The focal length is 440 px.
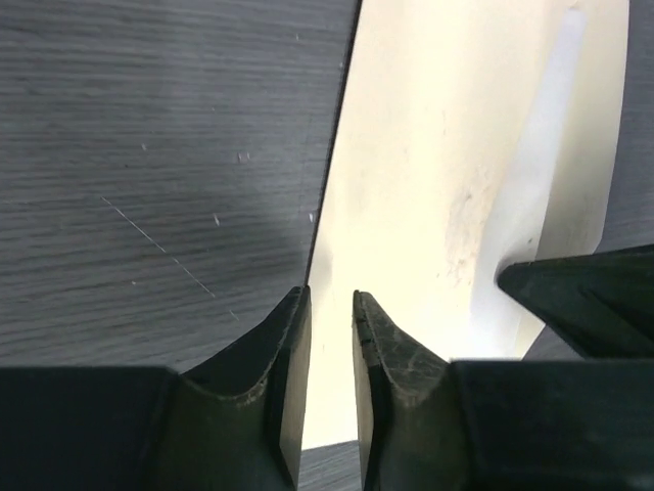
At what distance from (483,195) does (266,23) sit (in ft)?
0.382

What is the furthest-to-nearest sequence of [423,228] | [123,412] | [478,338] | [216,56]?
1. [478,338]
2. [423,228]
3. [216,56]
4. [123,412]

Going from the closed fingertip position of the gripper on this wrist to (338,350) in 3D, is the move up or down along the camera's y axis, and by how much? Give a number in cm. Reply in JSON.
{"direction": "down", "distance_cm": 2.6}

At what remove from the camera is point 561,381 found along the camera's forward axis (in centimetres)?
3.3

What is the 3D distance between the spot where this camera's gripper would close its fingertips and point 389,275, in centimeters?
4.6

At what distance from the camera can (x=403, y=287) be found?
0.631ft

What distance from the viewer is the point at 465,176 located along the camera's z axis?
187mm

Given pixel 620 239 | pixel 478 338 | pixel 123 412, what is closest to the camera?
pixel 123 412

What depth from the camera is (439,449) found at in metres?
0.043

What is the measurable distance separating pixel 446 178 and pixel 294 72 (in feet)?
0.253

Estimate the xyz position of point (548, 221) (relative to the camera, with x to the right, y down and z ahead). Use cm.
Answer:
(11.1, -1.2, 21.7)

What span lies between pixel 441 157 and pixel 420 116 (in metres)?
0.020

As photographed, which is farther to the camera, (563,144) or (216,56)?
(563,144)

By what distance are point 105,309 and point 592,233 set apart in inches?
9.03

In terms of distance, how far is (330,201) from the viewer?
0.541ft

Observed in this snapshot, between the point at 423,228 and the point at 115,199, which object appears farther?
the point at 423,228

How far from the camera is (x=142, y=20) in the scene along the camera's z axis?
0.122 m

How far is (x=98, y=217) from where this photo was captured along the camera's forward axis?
13.2cm

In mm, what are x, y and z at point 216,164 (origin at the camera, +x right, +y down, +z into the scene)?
(-35, -26, 142)

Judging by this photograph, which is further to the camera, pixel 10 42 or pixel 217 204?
pixel 217 204

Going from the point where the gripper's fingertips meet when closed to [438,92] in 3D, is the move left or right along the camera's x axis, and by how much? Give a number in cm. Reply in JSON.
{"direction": "right", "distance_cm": 4.2}

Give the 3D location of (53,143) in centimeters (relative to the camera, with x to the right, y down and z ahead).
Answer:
(-7.5, -2.8, 12.1)

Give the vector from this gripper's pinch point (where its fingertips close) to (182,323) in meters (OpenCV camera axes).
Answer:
(-0.051, 0.008, 0.005)

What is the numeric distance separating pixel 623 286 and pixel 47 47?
21.7 centimetres

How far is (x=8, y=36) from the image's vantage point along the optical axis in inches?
4.34

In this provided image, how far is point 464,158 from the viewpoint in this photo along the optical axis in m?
0.184

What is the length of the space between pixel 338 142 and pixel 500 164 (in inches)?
3.17
